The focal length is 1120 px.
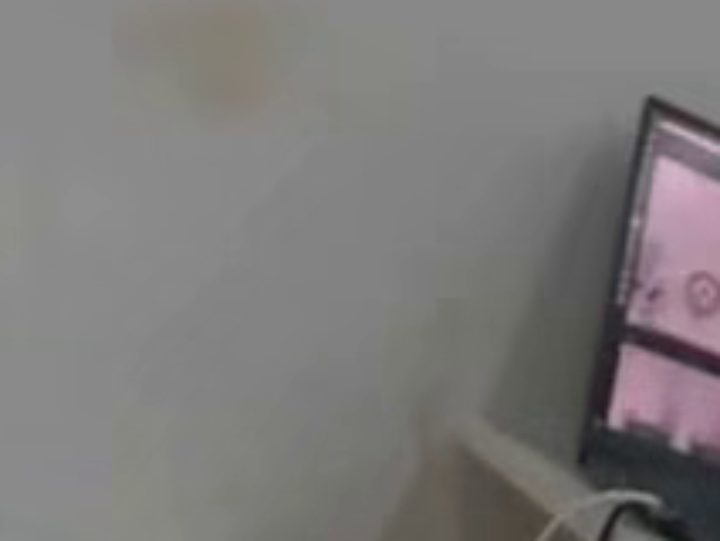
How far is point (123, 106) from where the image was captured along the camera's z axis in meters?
0.691

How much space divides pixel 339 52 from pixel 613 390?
282 millimetres

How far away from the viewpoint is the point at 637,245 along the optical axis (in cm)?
75.3

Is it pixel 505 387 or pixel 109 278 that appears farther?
pixel 505 387

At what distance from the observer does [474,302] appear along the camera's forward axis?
0.788 metres

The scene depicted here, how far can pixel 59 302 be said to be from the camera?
2.265 ft

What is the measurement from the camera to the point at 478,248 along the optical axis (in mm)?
783

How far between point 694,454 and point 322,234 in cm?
28.8

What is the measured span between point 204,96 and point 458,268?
0.691 feet

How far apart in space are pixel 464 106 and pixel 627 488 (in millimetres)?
277

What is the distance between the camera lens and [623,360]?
2.401 feet

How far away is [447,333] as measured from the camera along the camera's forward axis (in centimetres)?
78.2

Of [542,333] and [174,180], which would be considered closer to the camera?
[174,180]

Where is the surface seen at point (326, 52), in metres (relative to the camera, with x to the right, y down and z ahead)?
(-0.022, -0.140, 0.732)

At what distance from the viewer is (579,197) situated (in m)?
0.805

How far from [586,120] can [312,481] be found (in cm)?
31.9

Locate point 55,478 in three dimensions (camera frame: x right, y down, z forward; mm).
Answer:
(-194, 133, 699)

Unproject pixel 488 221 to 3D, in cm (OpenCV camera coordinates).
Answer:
(8.9, -3.3, 78.4)

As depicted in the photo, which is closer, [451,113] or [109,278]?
[109,278]

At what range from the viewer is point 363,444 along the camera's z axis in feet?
2.524

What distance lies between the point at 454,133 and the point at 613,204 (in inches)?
5.36
